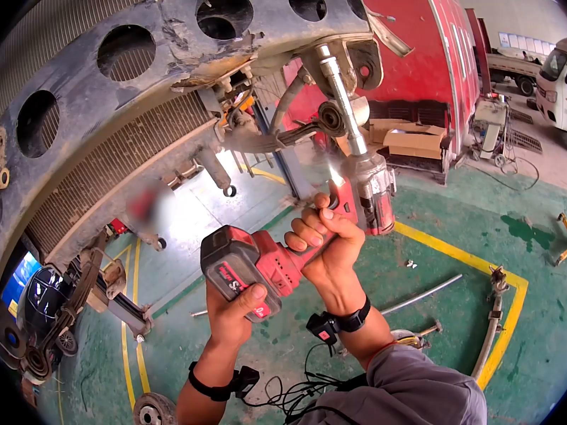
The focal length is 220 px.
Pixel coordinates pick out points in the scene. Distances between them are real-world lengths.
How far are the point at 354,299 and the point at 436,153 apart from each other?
2.340m

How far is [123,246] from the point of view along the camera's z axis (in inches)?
155.90

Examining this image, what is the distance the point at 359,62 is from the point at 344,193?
20.9 centimetres

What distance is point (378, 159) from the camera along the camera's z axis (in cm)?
25.5

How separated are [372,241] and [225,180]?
5.728 feet

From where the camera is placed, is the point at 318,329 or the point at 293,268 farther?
the point at 318,329

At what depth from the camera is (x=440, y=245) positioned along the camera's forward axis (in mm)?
1558

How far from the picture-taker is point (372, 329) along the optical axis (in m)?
0.308

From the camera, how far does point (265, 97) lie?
3.580 feet

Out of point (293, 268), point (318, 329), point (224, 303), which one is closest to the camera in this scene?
point (224, 303)

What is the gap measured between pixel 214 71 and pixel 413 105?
2.935 m

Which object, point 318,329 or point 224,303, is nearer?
point 224,303

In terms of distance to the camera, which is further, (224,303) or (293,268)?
(293,268)

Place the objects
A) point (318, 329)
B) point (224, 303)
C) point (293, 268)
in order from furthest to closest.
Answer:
point (318, 329), point (293, 268), point (224, 303)

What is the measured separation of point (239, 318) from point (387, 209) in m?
0.237

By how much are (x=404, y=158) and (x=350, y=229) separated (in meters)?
2.513

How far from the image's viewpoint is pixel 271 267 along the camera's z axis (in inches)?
9.70

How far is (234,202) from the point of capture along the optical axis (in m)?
3.652

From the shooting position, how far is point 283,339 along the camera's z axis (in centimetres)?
149.9

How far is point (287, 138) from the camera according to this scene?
0.446 m

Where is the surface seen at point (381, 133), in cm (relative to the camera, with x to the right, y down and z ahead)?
(133.3, -107.4, 260.7)

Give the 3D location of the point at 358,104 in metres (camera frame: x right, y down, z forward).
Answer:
(0.114, -0.165, 0.289)

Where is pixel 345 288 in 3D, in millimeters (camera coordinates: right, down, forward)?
(88, 110, 291)
